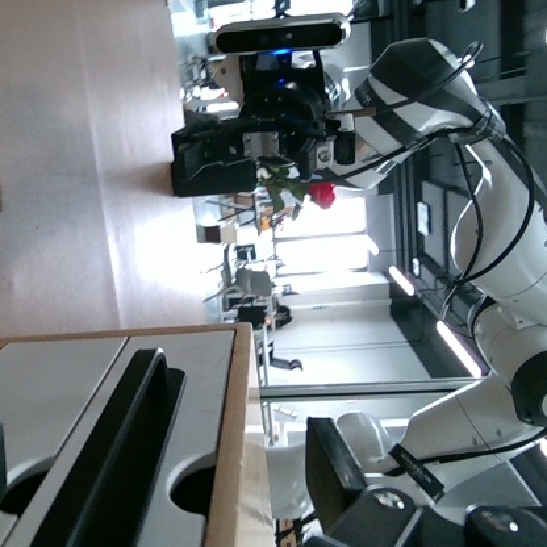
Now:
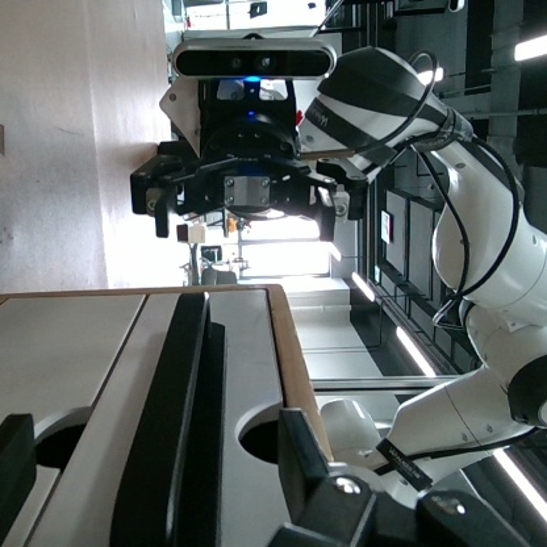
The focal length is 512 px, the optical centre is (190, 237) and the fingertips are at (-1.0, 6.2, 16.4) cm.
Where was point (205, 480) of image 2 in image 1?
[126, 530]
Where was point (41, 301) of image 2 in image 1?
[35, 346]
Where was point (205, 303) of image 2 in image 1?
[156, 356]
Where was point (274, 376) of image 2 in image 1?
[215, 425]
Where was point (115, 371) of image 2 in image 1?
[82, 419]
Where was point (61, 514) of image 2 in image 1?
out of view
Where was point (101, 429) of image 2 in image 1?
[57, 478]
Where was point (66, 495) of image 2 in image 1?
[18, 539]
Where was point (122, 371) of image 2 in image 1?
[88, 419]
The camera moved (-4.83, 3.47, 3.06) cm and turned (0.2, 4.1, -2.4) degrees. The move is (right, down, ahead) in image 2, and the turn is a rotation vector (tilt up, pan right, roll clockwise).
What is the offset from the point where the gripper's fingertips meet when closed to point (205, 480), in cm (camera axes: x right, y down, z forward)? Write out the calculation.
Same point in image 1: (126, 530)
Lens distortion: small
With the camera's turn undone = (126, 530) rotated by (-0.2, -4.1, 2.4) degrees = (76, 532)
Disparity in x = 76 − 205 = -129 px
Pixels from centre = 76 − 190 = -114 px
Depth = (focal length × move right − pixels from centre × move ahead) / disparity = (512 × (-4.83) − (-114) × 3.06) / (-129) = (-2472.96 − (-348.84)) / (-129) = -2124.12 / (-129) = 16.5 cm
Right of the camera = (x − centre x) × depth / focal length = (205 − 190) × 16.5 / 512 = 0.5 cm
Down from the camera = (y − centre y) × depth / focal length = (480 − 237) × 16.5 / 512 = 7.8 cm
Offset = (right, down, depth) − fingertips = (0.5, 7.8, 16.5) − (-1.0, 6.2, 16.4) = (1.5, 1.6, 0.1) cm
Is that point where the fingertips would close? maybe
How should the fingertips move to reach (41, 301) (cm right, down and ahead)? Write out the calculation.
Same point in image 1: (35, 346)
Lens distortion: small
With the camera's turn undone = (35, 346) rotated by (-0.2, -4.1, 2.4) degrees = (-11, 343)
Disparity in x = -11 − 41 = -52 px
Pixels from centre = -11 − 190 = -201 px
Depth = (focal length × move right − pixels from centre × move ahead) / disparity = (512 × (-4.83) − (-201) × 3.06) / (-52) = (-2472.96 − (-615.06)) / (-52) = -1857.9 / (-52) = 35.7 cm
Right of the camera = (x − centre x) × depth / focal length = (41 − 190) × 35.7 / 512 = -10.4 cm
Down from the camera = (y − centre y) × depth / focal length = (301 − 237) × 35.7 / 512 = 4.5 cm
Offset = (right, down, depth) − fingertips = (-10.4, 4.5, 35.7) − (-1.0, 6.2, 16.4) = (-9.4, -1.7, 19.3) cm
Is that point where the fingertips would close? no
